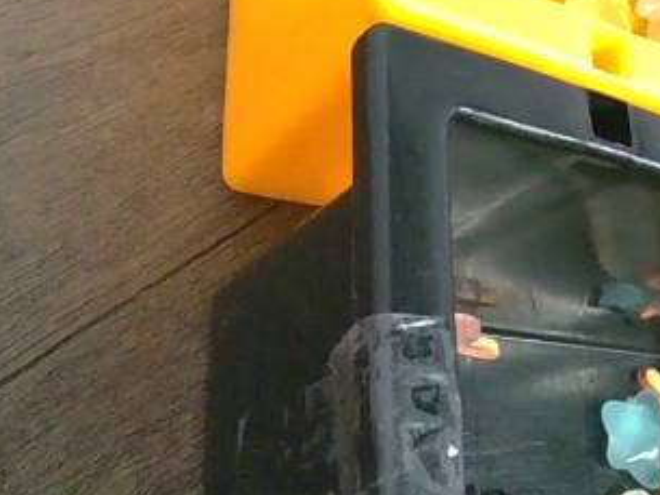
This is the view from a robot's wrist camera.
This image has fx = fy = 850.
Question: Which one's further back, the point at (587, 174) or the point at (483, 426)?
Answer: point at (483, 426)

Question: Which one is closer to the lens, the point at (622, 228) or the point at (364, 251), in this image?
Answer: point at (364, 251)

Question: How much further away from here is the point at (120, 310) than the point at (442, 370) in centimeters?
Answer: 6.7

